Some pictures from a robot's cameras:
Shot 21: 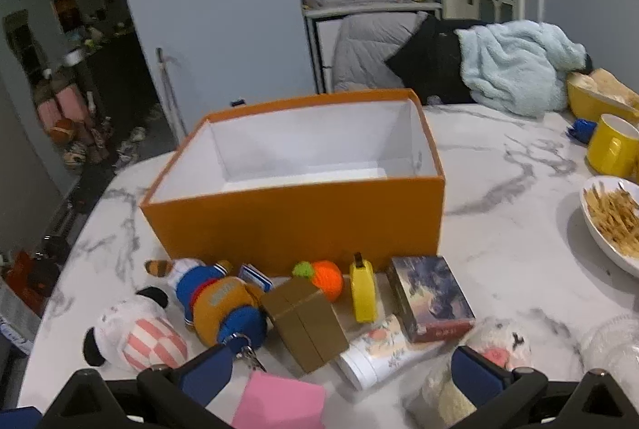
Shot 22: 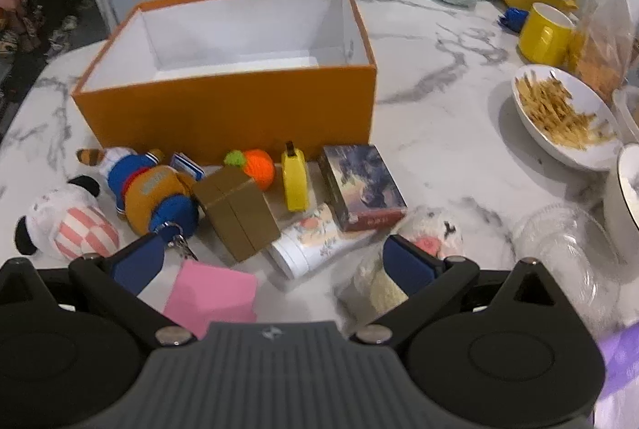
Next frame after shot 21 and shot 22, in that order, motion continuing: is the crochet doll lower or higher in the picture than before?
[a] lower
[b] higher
[b] higher

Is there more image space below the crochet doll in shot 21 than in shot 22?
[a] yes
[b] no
[b] no

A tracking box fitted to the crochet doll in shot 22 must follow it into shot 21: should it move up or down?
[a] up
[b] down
[b] down

